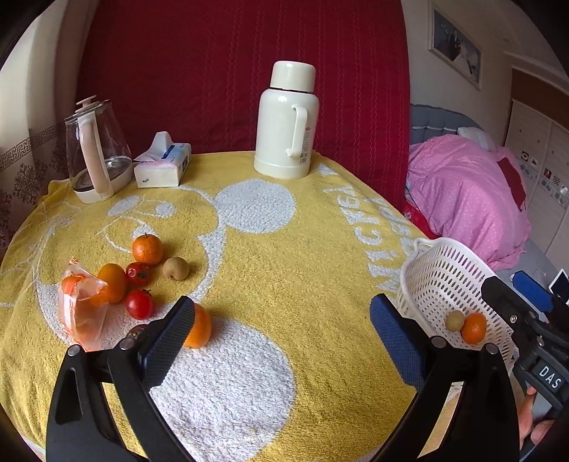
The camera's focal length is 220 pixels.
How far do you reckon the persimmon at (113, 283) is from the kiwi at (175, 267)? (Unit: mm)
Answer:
It's about 74 mm.
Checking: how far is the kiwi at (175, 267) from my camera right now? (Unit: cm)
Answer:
That's 21.0 cm.
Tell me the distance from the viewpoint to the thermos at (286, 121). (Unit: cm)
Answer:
Looks like 36.7 cm.
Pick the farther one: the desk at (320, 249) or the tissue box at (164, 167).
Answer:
The tissue box sits farther back.
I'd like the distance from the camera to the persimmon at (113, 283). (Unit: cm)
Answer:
Around 17.2 cm.
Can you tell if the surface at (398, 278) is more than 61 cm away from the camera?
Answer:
no
